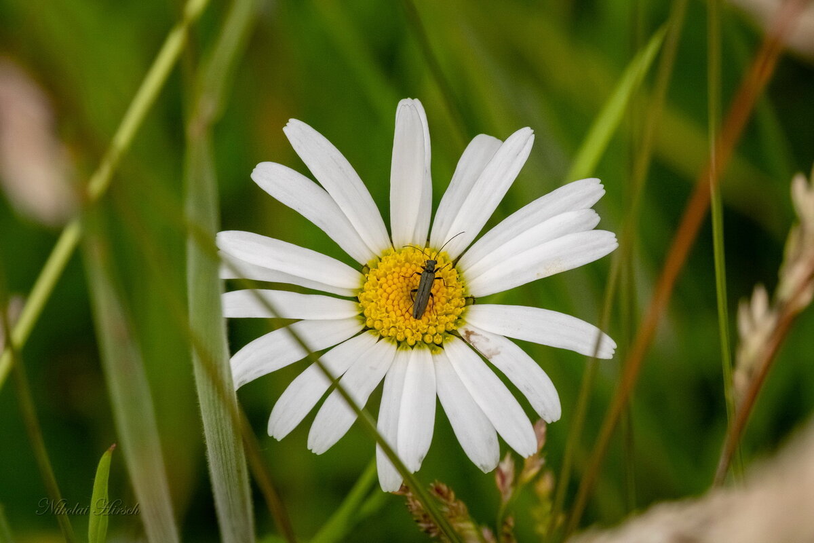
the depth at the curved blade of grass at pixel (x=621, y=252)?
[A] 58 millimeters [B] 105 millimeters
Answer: [B]
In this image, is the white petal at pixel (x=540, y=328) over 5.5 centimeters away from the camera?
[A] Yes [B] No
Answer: [A]
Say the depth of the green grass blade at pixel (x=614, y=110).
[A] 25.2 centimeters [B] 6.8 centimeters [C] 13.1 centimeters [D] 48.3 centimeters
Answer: [C]
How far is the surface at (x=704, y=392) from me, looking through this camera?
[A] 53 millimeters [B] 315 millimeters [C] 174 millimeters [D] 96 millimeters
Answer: [C]
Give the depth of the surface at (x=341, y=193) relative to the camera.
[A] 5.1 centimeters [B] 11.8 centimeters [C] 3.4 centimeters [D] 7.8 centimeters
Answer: [B]
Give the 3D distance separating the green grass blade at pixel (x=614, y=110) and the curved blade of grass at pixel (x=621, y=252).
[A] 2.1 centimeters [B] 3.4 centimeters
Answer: [B]
